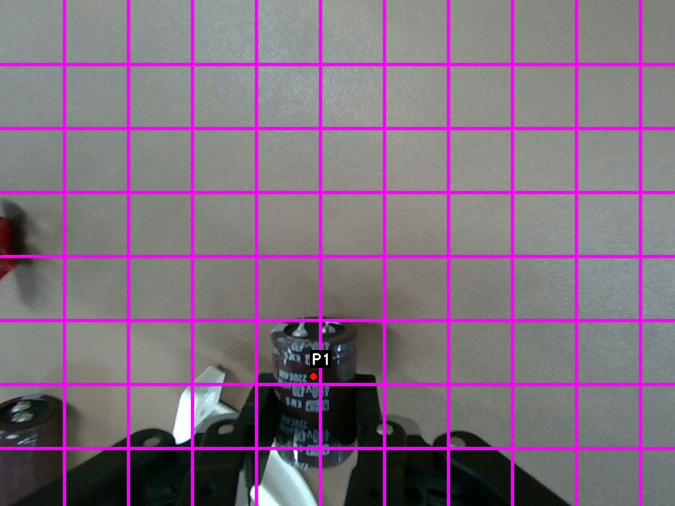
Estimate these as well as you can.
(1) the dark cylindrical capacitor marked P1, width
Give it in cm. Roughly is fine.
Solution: 3
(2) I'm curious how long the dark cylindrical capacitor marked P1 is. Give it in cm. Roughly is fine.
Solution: 5
